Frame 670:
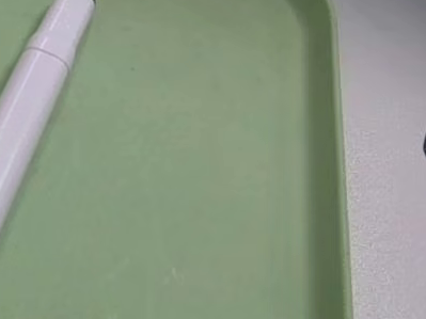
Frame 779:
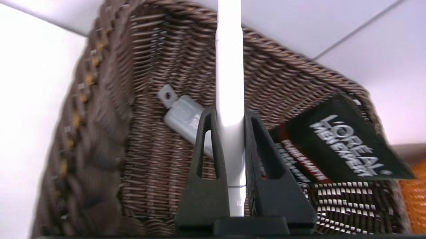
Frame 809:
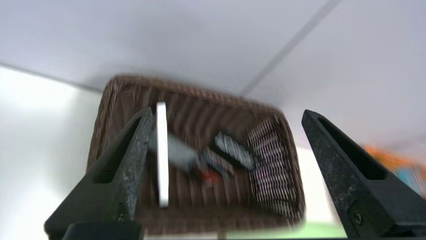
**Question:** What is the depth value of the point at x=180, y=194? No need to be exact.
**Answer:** roughly 35 centimeters

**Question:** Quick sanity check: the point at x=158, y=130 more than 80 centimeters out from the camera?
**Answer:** nope

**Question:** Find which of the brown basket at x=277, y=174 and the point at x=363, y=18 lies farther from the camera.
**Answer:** the brown basket at x=277, y=174

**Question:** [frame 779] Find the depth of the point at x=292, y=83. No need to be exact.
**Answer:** roughly 24 centimeters

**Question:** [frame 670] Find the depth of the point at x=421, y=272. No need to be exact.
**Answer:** roughly 24 centimeters

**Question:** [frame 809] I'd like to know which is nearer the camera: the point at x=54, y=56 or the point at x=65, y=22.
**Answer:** the point at x=65, y=22

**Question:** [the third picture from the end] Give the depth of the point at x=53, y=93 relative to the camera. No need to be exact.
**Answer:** roughly 20 centimeters

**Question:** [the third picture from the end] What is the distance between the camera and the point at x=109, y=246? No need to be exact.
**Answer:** roughly 19 centimeters

